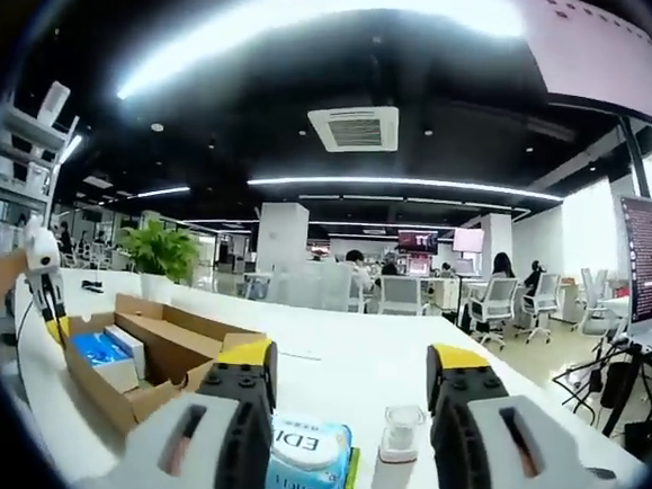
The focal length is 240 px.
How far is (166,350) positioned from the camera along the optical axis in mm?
280

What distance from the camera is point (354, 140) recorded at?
8.970 feet

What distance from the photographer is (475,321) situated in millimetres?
2746

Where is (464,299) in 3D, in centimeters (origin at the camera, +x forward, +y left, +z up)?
(343.7, -231.2, -93.9)

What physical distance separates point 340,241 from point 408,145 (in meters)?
2.556

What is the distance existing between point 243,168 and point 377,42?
316.9 cm

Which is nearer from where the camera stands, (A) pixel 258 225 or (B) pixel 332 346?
(B) pixel 332 346

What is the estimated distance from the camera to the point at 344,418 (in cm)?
28.1

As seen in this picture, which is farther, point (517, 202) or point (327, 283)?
point (517, 202)

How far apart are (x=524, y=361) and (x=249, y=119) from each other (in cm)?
450.7

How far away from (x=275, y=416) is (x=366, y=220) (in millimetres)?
4885

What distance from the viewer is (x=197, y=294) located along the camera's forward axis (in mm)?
1165

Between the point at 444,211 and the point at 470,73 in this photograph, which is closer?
the point at 470,73

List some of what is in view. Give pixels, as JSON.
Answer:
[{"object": "small wipes-type packet", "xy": [309, 461]}, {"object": "small clear bottle", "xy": [398, 444]}]

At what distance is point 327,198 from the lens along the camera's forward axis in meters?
5.047

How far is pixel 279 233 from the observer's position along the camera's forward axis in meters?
5.294

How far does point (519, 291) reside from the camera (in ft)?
8.952

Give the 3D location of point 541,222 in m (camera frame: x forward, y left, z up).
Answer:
(3.613, -4.712, 0.464)
